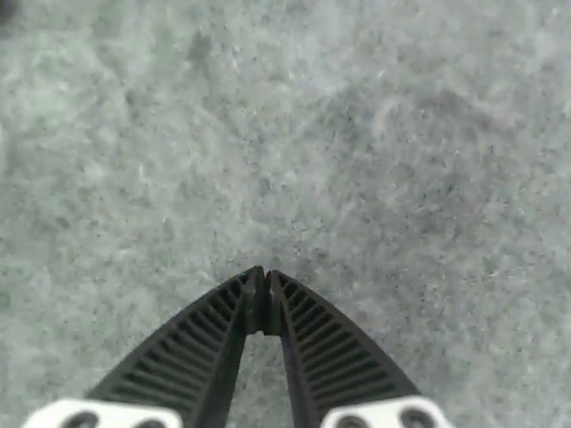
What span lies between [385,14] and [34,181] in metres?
0.126

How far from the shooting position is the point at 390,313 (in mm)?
142

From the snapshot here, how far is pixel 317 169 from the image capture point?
0.454 ft

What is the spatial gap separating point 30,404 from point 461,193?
0.505 ft

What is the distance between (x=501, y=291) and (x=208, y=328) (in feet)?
0.353

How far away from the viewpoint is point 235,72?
0.134 m

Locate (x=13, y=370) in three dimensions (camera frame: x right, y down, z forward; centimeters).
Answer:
(-8.0, 4.6, 12.1)

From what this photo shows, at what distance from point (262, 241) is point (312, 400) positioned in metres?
0.062

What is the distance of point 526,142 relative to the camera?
0.153 metres

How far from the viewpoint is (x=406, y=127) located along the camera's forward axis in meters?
0.145

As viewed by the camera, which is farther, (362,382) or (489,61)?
(489,61)

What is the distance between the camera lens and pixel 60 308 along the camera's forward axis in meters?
0.123

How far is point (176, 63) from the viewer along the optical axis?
0.131m

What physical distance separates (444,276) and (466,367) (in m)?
0.033

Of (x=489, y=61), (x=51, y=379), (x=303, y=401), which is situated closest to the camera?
(x=303, y=401)

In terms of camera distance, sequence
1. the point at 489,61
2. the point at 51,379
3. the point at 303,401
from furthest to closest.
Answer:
1. the point at 489,61
2. the point at 51,379
3. the point at 303,401

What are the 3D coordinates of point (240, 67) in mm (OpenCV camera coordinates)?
(-15, -48, 134)

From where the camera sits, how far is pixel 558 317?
0.153 meters

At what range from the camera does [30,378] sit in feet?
0.398

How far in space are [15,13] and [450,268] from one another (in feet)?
0.531

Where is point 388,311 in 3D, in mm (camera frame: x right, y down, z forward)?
(35, 33, 141)

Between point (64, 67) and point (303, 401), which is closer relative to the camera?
point (303, 401)

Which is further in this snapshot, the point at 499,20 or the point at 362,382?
the point at 499,20
